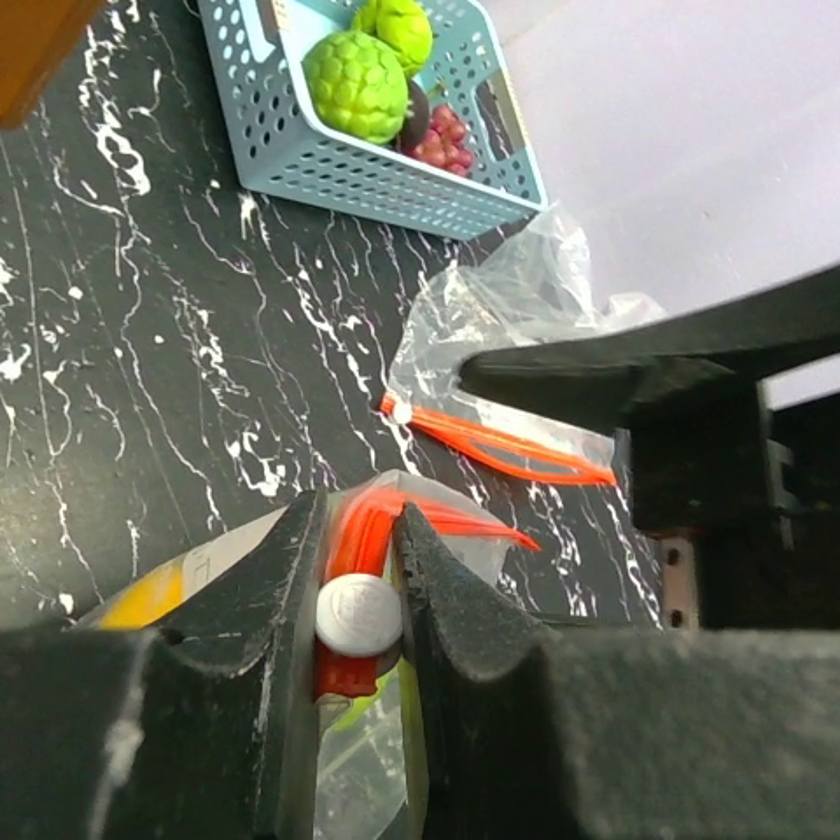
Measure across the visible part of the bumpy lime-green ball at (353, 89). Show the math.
Actual size: about 6.0 cm
Endpoints: (339, 128), (373, 38)
Size in the image = sqrt((373 - 339)^2 + (128 - 38)^2) = 96 px
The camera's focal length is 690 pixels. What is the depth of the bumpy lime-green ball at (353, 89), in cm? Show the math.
Depth = focal length * actual size / size in the image = 690 * 6.0 / 96 = 43.1 cm
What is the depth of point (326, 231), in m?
0.506
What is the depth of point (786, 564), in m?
0.190
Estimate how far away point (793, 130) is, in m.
0.689
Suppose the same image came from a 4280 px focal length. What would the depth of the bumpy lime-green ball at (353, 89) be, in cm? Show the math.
Depth = focal length * actual size / size in the image = 4280 * 6.0 / 96 = 267.5 cm
